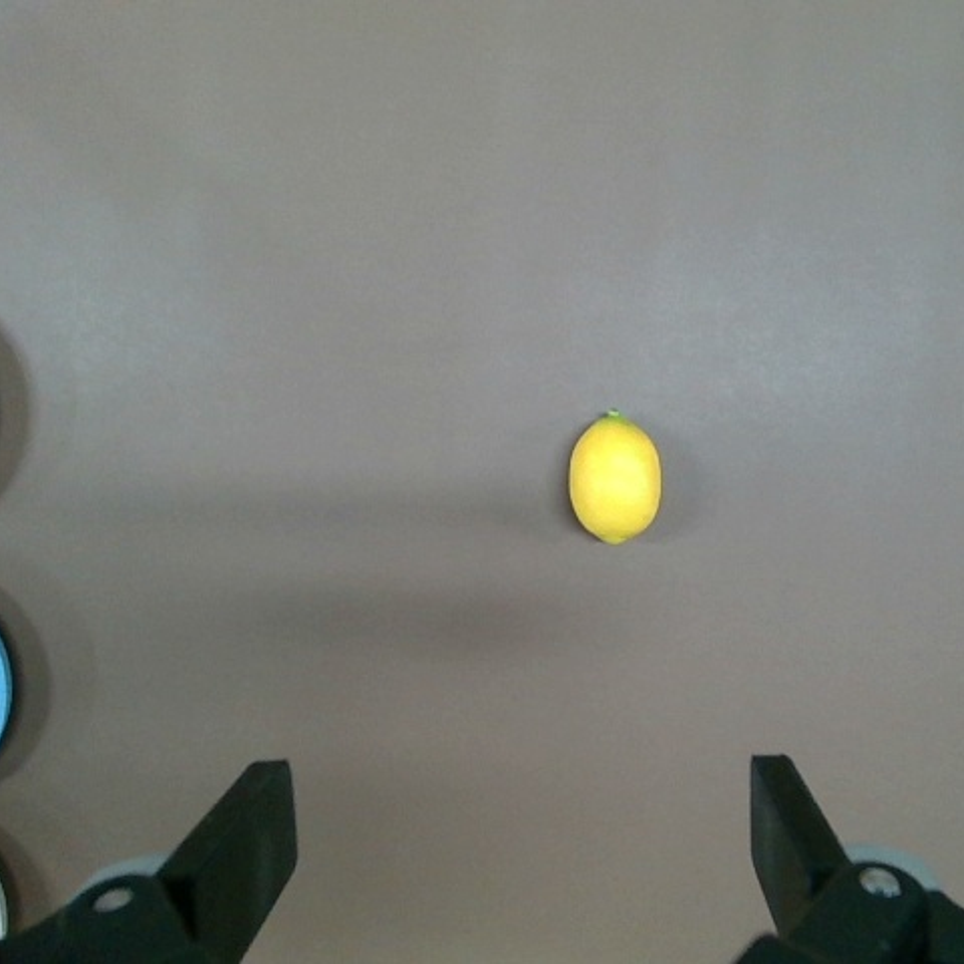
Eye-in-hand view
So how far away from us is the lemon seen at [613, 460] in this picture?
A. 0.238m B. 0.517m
B. 0.517m
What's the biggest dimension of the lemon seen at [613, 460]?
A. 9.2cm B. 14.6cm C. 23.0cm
A. 9.2cm
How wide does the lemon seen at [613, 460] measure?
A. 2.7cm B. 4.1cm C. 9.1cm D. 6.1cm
D. 6.1cm
